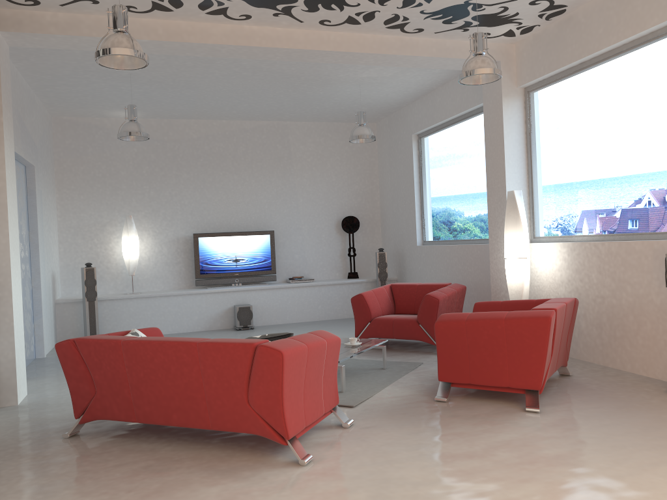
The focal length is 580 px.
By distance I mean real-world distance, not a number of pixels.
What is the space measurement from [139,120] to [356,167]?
3.84m

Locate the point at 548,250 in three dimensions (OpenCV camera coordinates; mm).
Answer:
(2338, 11, 6273)

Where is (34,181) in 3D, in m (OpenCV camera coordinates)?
(-3.85, -0.87, 7.42)

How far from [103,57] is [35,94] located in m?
4.27

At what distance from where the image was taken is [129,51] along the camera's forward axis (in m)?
4.10

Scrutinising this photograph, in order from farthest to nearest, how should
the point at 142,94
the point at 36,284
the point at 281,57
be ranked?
the point at 142,94 > the point at 36,284 > the point at 281,57

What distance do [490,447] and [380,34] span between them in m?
4.38

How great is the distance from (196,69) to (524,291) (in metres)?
4.64

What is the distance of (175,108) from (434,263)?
4.66m

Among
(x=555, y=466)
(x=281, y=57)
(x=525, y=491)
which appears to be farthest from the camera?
(x=281, y=57)

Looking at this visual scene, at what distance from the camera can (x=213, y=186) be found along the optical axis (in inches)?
388

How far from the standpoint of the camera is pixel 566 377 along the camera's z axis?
17.0 feet

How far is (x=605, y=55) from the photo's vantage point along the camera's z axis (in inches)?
217

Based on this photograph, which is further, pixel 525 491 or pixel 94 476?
pixel 94 476

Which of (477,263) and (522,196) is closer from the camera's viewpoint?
(522,196)

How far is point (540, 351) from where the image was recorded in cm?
427

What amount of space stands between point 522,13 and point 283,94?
371 cm

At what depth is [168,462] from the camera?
3560 mm

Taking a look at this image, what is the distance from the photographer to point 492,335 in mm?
4437

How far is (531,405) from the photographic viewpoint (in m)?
4.26

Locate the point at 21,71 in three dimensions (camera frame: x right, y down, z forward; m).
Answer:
(-3.68, -2.11, 6.81)

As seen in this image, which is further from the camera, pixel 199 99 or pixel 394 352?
pixel 199 99

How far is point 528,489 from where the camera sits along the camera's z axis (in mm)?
2956
